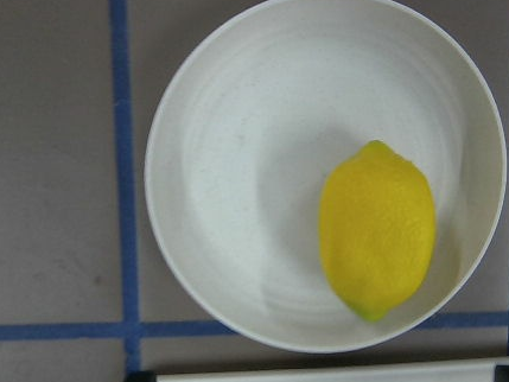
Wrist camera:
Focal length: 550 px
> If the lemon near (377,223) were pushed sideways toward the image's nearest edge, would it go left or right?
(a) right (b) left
a
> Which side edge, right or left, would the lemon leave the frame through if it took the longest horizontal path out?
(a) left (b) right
a
